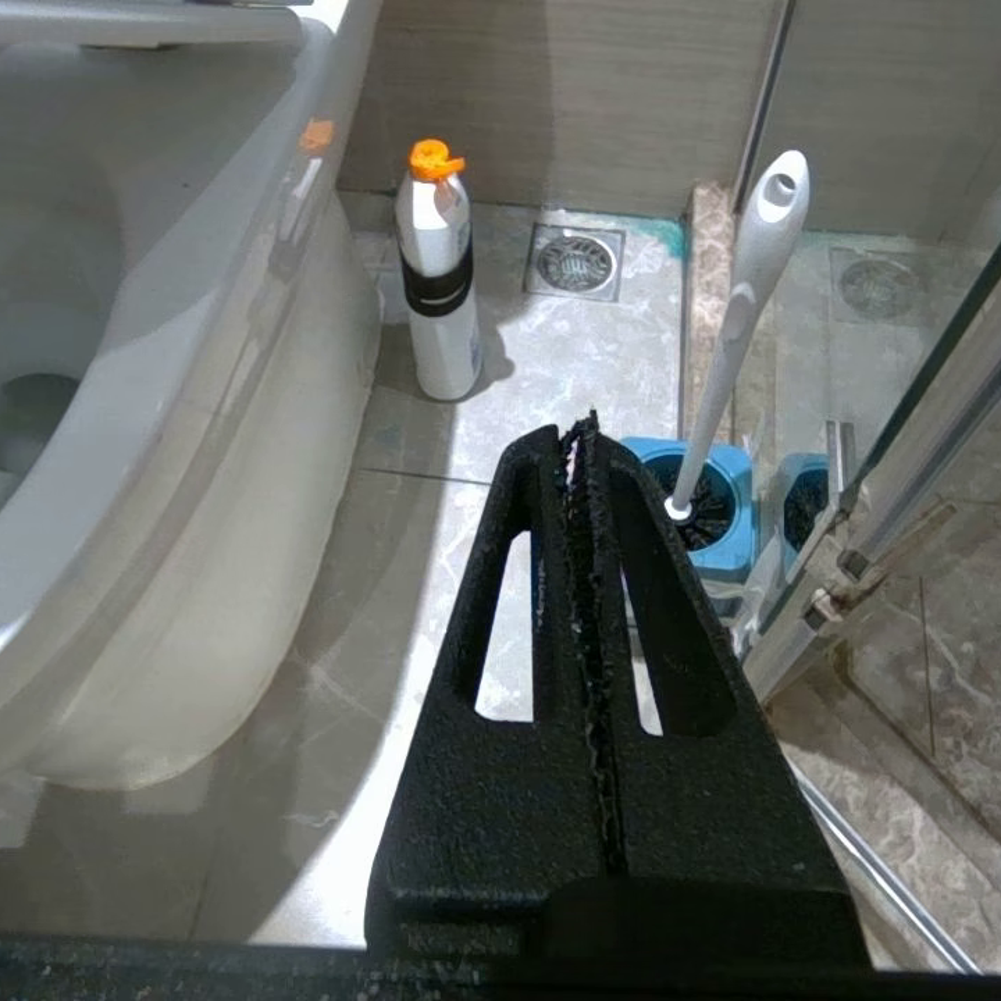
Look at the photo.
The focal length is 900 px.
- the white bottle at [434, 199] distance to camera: 65.8cm
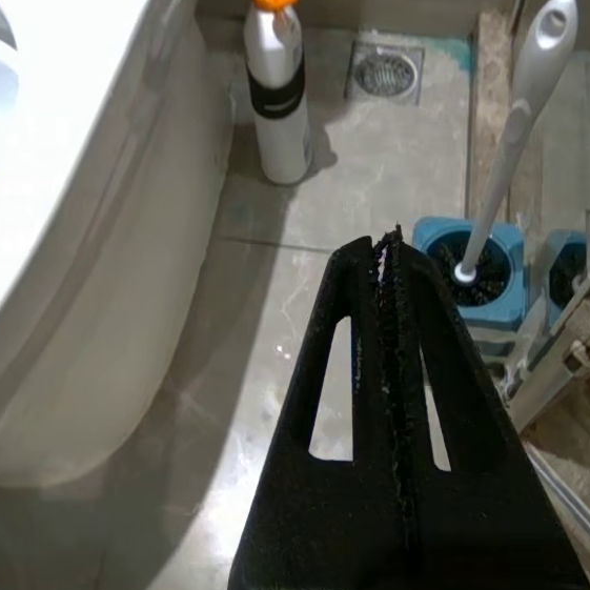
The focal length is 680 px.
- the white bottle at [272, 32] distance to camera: 62.8cm
